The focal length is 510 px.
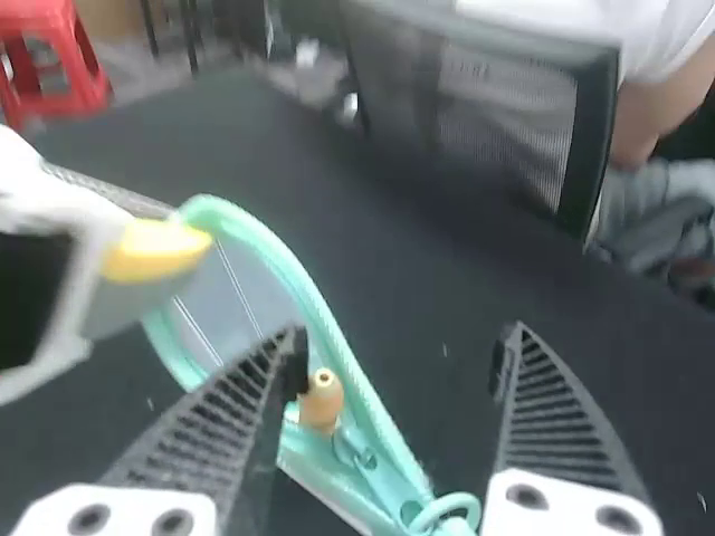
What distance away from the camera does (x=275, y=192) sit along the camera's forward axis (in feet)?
1.680

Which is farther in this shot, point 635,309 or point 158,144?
point 158,144

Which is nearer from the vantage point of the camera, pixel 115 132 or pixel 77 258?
pixel 77 258

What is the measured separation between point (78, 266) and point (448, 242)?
383 mm

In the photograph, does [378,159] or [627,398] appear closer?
[627,398]

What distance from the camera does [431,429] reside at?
1.130 ft

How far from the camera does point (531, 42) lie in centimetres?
45.2

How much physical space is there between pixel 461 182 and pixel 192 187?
27.7 cm

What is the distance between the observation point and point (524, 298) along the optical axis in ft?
1.402

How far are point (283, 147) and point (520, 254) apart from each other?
0.278 meters

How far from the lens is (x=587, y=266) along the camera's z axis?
0.455 metres

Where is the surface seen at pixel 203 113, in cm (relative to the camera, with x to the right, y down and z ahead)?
(-17.5, -17.7, 60.7)

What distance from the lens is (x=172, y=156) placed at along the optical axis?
0.545 m

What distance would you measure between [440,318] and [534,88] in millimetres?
247

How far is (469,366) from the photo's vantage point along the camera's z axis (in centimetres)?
37.9

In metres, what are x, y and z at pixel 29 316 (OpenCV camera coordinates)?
(-0.074, 0.013, 0.118)

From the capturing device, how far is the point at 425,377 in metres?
0.372
